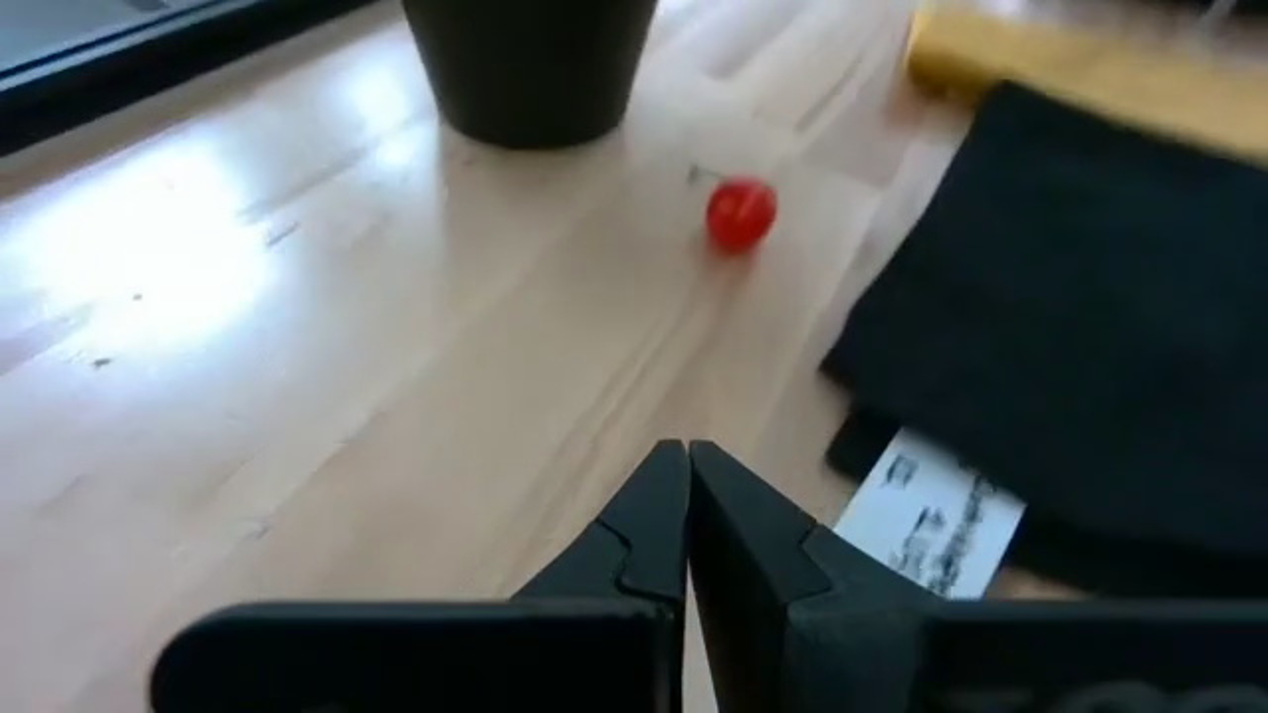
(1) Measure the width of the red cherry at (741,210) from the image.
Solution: To grasp the red cherry at (741,210), the gripper must open about 2.3 cm.
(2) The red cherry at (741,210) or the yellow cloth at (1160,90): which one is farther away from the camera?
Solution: Of the pair the red cherry at (741,210) and the yellow cloth at (1160,90), the one farther out is the yellow cloth.
